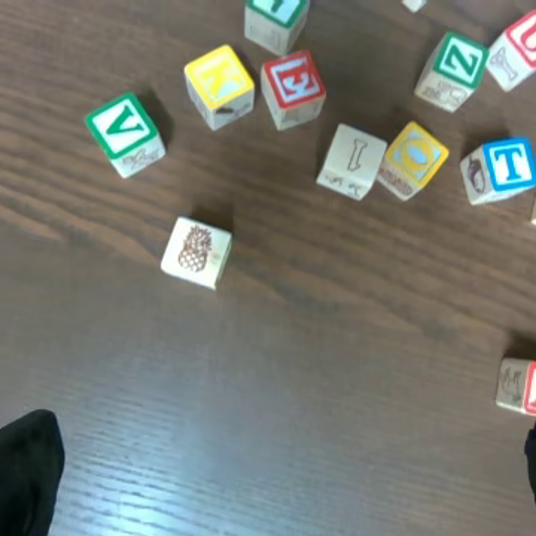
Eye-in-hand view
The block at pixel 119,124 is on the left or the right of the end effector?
left

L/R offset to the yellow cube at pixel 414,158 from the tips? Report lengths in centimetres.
right 7.1

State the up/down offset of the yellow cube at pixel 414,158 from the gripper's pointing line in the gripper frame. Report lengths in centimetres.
up 0.7

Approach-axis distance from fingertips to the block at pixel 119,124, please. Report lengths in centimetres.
19.7

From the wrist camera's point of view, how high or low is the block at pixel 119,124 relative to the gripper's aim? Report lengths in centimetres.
up 2.7

